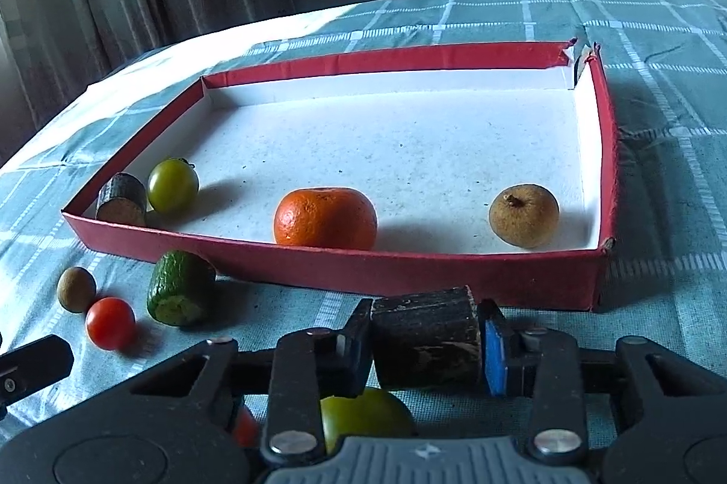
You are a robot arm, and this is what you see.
### Suppose the orange at (339, 218) leans over sideways onto the green tomato at (171, 186). Which side of the orange at (339, 218) should be propped, left or right, camera's view?
left

### With x counting up from the image's left edge, would assigning the orange at (339, 218)'s x to the green tomato at (171, 186) by mistake give an x that is too large or too small?
too large

